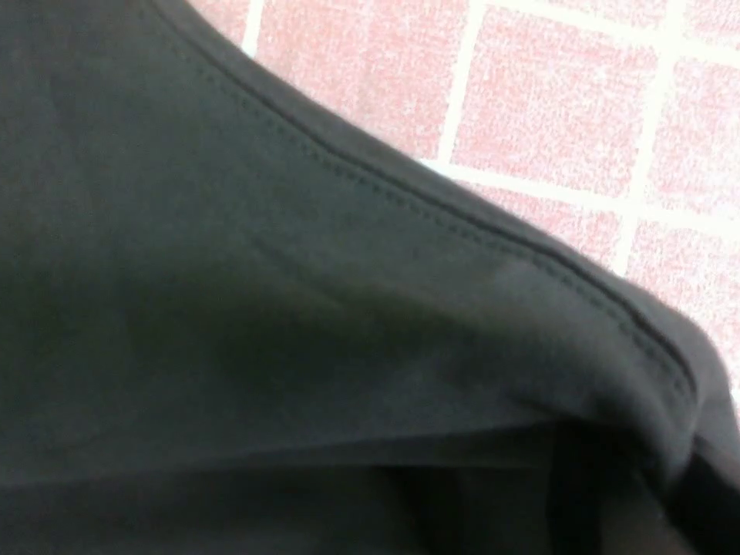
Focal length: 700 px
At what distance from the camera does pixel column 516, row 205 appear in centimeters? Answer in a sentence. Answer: The camera sees pixel column 516, row 205 at a depth of 16.3 centimeters.
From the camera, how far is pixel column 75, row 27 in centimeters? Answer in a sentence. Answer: By my estimate, pixel column 75, row 27 is 14.6 centimeters from the camera.
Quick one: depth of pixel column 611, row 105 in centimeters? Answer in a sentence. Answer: From the lens, pixel column 611, row 105 is about 16.5 centimeters away.
